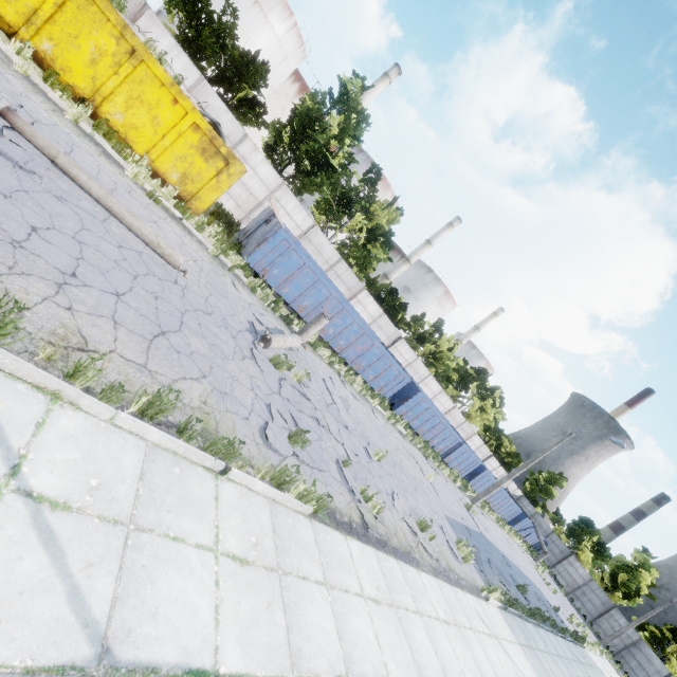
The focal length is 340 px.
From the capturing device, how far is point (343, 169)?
75.7ft

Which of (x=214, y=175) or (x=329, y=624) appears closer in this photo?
(x=329, y=624)

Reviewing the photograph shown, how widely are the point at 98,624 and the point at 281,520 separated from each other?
271 centimetres

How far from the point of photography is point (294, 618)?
387cm

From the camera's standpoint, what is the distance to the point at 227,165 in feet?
38.4

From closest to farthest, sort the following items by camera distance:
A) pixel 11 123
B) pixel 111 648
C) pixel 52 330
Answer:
pixel 111 648 → pixel 52 330 → pixel 11 123

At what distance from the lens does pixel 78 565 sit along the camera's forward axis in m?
2.51

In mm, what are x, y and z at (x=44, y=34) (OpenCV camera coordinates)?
(-7825, -8107, 9023)

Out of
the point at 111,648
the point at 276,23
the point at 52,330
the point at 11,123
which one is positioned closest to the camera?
the point at 111,648

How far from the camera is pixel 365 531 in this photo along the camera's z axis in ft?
22.6

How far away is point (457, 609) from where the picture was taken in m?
8.23

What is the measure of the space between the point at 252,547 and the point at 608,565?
56793 millimetres

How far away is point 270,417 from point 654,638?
5700 cm

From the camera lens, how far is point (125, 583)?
269 centimetres

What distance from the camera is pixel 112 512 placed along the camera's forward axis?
2973 millimetres

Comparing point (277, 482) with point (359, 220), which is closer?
point (277, 482)

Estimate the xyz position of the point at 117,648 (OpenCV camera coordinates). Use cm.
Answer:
(-155, 218, 238)

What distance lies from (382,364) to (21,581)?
1740 centimetres

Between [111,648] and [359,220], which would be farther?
[359,220]

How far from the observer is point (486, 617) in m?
9.67

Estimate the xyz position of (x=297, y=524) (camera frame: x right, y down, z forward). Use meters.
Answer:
(-0.62, 2.82, 5.14)

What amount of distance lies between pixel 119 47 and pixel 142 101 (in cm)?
127

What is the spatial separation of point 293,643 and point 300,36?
177 feet
